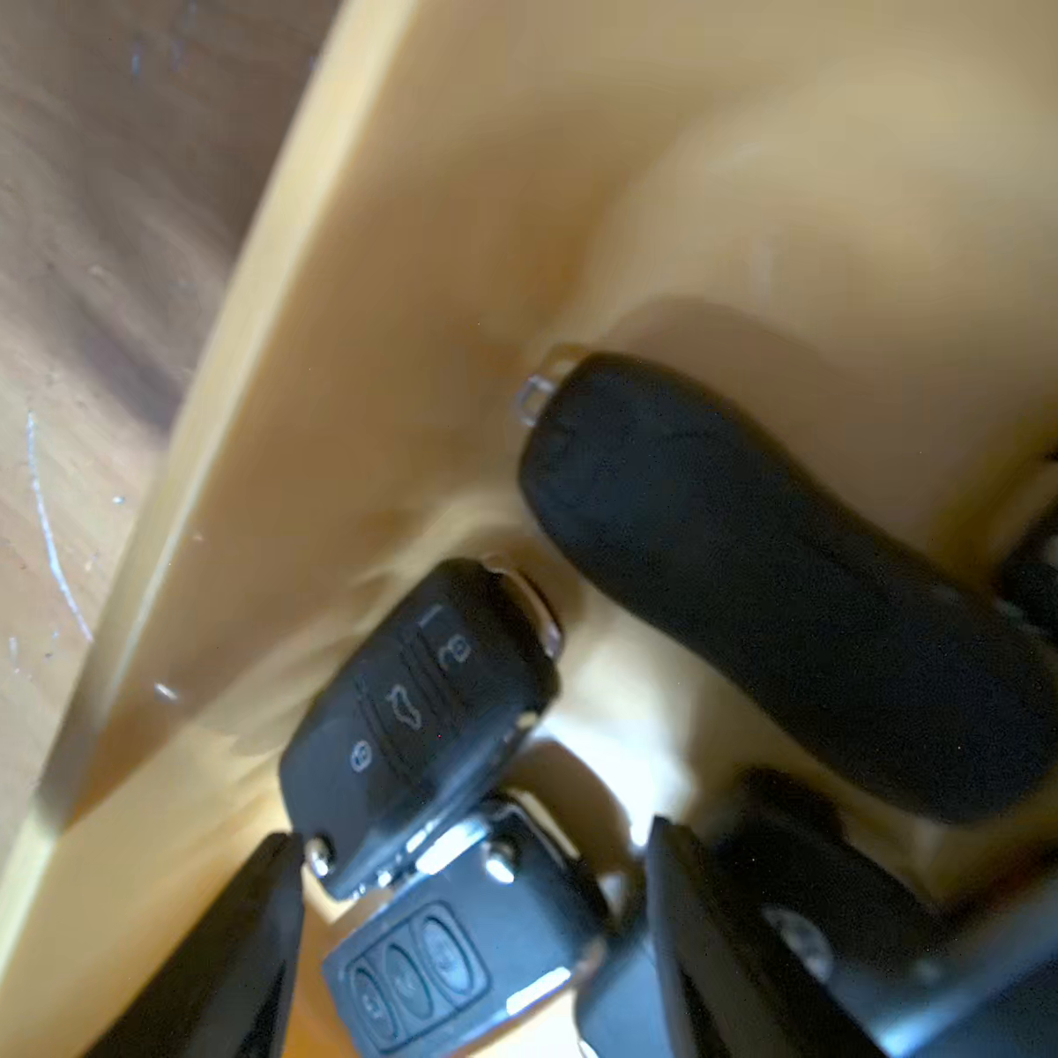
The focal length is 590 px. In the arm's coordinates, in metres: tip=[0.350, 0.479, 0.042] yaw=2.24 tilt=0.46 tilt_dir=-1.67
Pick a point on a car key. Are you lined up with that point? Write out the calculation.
Car key: pixel (417, 716)
Where the gripper would land: (486, 816)
Error right in the image ≈ -0.010 m
Error up in the image ≈ 0.019 m
Image right, in the arm's axes = (cos(yaw), sin(yaw)) = (cos(2.24), sin(2.24)) = (-0.620, 0.784)
Image up, in the arm's axes = (-sin(yaw), cos(yaw)) = (-0.784, -0.620)
Move = error right × image right + error up × image up = -0.010 × (-0.620, 0.784) + 0.019 × (-0.784, -0.620) = (-0.009, -0.020) m
New position = tip + move = (0.350, 0.479) + (-0.009, -0.020) = (0.341, 0.459) m
Length of the move = √((-0.009)² + (-0.020)²) = 0.022 m
Lined up (within 0.02 m)? 0.022 ≥ 0.02, so no
